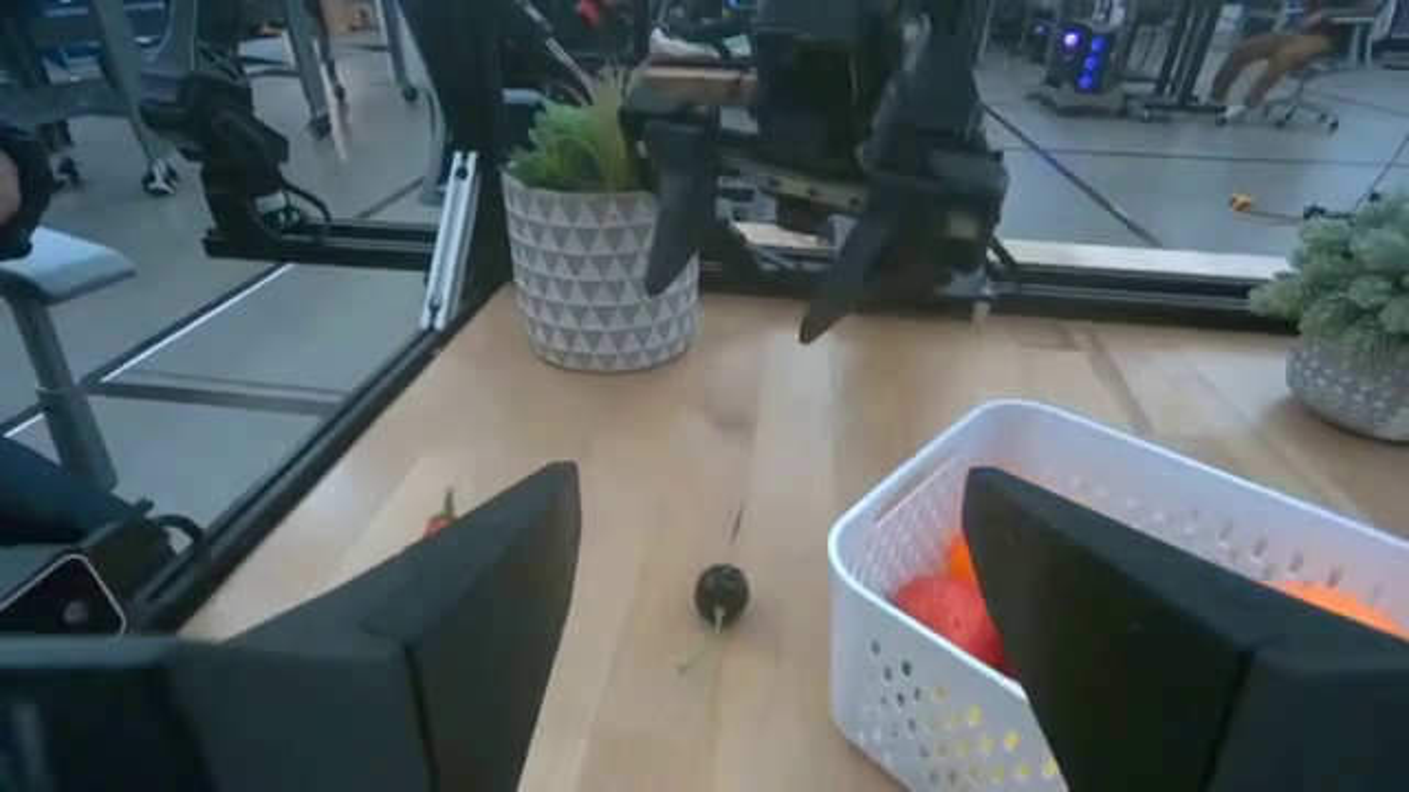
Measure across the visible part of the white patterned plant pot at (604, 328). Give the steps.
Real size ~ 12.1 cm
Edges: (601, 194), (601, 370)
Apparent size = 370 - 194 = 176 px
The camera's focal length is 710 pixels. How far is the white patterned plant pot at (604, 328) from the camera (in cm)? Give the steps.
Depth = focal length * real size / apparent size = 710 * 12.1 / 176 = 48.8 cm
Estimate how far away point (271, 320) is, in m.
2.610
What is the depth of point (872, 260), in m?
0.301
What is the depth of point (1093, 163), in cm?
425.5
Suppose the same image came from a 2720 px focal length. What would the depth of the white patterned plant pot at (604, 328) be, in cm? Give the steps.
Depth = focal length * real size / apparent size = 2720 * 12.1 / 176 = 187.0 cm
